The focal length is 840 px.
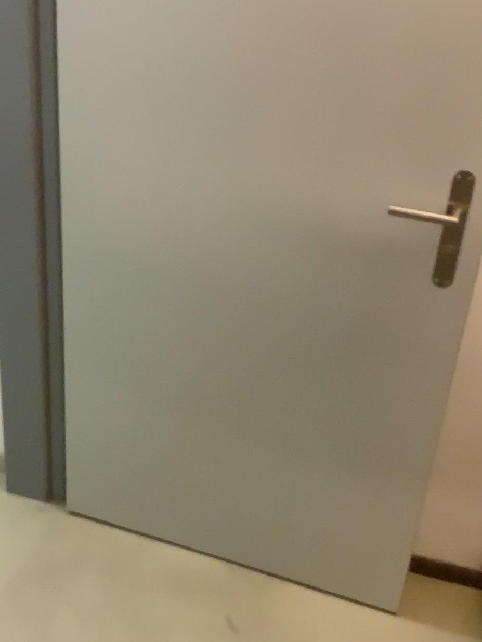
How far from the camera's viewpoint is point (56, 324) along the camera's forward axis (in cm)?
210

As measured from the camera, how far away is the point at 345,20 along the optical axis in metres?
1.56

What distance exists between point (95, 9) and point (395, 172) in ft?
2.28

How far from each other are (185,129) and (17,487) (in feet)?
3.84

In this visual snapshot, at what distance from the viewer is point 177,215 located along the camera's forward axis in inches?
72.1

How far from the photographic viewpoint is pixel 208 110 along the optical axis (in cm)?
172

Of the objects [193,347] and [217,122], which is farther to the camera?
[193,347]

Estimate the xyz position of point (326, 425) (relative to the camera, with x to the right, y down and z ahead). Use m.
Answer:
(0.19, 0.24, 1.91)

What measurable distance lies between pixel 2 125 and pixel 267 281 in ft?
2.38

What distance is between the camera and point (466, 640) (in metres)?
1.98

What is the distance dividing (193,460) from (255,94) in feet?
2.98

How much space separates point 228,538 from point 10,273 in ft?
2.88

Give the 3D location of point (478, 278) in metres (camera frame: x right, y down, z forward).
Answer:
(0.51, -0.09, 1.84)

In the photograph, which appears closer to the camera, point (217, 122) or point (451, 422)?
point (217, 122)

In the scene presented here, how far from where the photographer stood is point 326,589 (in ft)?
6.83

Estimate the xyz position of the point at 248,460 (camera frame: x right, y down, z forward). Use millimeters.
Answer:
(17, 340, 2022)

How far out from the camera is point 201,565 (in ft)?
7.02

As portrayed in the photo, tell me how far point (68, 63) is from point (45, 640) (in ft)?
4.21

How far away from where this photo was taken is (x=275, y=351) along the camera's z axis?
188 cm

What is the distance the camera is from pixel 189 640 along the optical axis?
190 centimetres
